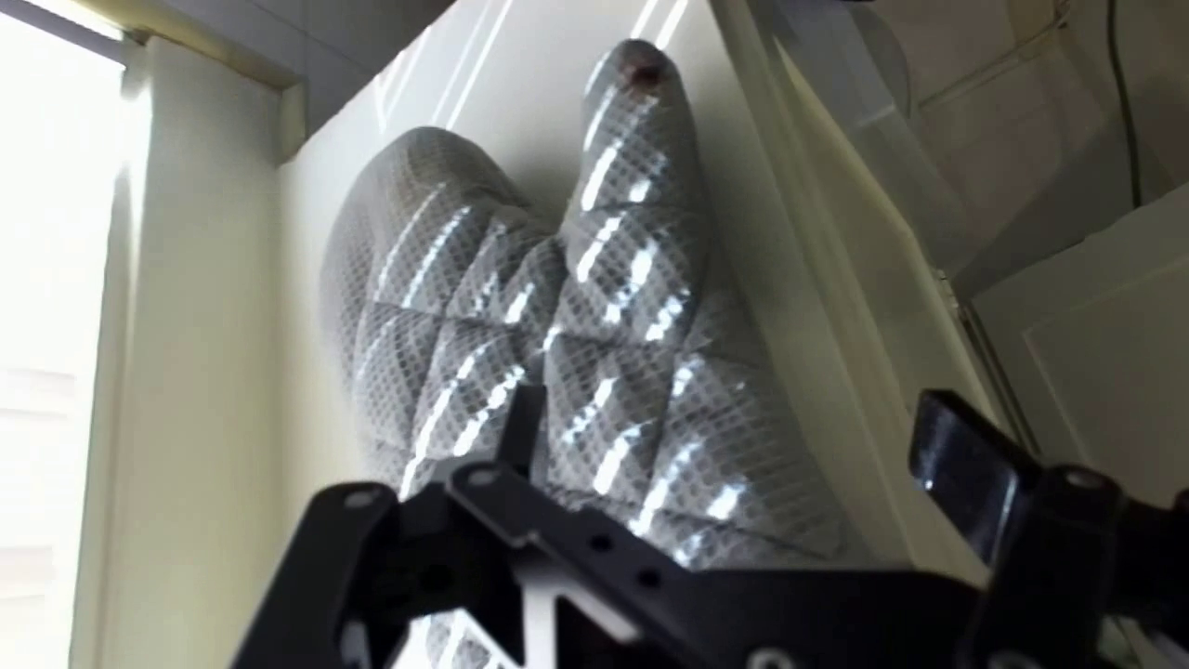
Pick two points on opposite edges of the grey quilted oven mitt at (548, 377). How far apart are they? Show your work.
Real size ~ 14.2 cm
Opposite edges: (366, 448), (742, 302)
Size in the image = sqrt((742 - 366)**2 + (448 - 302)**2) = 403 px
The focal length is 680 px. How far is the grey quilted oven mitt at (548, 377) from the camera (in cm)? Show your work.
Distance from the camera = focal length * real size / size in the image = 680 * 14.2 / 403 = 24.0 cm
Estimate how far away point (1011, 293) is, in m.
0.957
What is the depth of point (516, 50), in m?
0.341
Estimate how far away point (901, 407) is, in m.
0.229
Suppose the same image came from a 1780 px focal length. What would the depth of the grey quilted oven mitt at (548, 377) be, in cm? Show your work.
Distance from the camera = focal length * real size / size in the image = 1780 * 14.2 / 403 = 62.7 cm
